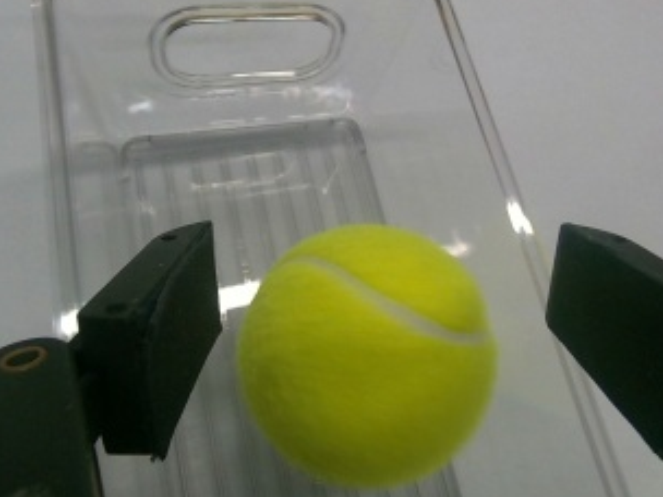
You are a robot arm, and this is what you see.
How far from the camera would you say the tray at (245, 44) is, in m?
0.205 metres

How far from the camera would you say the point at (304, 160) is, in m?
0.191 metres

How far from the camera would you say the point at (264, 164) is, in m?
0.188 metres

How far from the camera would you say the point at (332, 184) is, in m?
0.191 metres

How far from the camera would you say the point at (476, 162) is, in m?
0.207 metres

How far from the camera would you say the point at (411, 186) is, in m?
0.198 metres

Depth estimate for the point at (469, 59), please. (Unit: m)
0.224 metres

